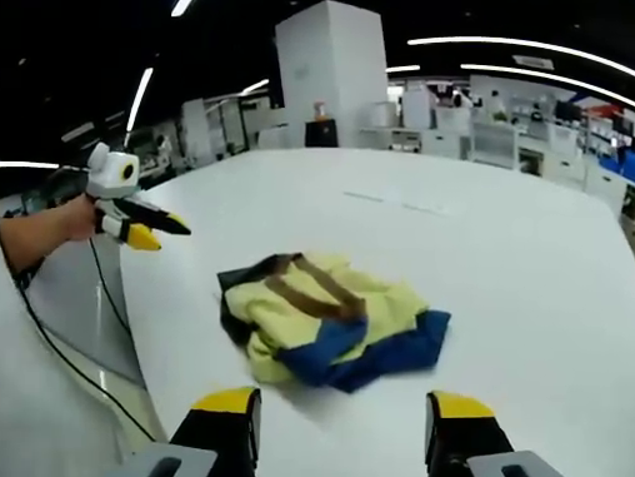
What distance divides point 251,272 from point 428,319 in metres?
0.225

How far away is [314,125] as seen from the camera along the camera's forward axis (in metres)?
2.864

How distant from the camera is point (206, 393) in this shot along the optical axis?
21.5cm

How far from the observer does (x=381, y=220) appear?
501mm

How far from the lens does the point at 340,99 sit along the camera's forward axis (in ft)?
9.250

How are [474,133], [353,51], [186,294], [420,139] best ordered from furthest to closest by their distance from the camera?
[353,51] → [420,139] → [474,133] → [186,294]

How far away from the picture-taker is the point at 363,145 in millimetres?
3123

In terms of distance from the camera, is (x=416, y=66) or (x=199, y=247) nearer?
(x=199, y=247)

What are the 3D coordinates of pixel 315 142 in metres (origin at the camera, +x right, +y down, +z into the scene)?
(-0.031, -1.119, 2.940)

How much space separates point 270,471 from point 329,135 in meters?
3.089

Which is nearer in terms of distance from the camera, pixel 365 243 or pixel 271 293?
pixel 271 293

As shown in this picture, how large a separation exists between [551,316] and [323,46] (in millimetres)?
3460

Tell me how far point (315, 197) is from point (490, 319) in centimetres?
52.4

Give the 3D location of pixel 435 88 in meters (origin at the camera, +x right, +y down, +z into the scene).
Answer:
(2.254, -3.058, 4.294)

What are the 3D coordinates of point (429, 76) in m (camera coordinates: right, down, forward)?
(2.381, -3.678, 4.746)

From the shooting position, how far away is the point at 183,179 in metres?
1.505

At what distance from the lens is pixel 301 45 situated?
2855mm

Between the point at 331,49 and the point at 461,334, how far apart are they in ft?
10.870

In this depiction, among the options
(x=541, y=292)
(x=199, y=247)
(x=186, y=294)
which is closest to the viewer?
(x=541, y=292)

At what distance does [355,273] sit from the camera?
0.317 m

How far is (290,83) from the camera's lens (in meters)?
3.291

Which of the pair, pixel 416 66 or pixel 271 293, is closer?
pixel 271 293

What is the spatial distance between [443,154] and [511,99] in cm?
420.4
